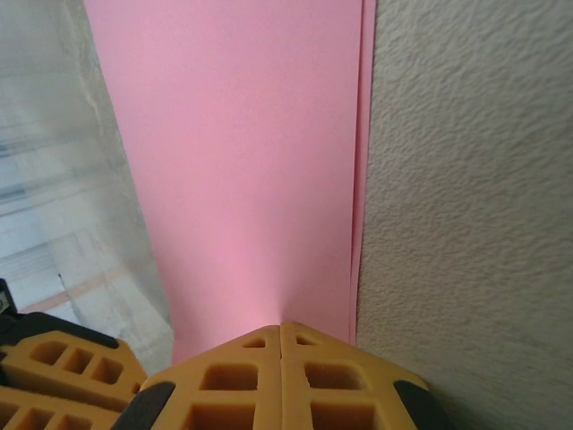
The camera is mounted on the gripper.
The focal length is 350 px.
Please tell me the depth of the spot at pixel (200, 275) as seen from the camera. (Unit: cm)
12.5 centimeters, roughly.
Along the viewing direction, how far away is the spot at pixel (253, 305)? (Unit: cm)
10.2 centimeters, roughly.
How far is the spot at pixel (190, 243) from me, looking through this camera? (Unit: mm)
Close to 120 millimeters.
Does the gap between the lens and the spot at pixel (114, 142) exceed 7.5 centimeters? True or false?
true
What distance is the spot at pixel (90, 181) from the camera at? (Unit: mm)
It's about 195 millimeters away.
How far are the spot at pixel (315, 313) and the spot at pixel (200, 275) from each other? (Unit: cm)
Around 5.8 centimeters.
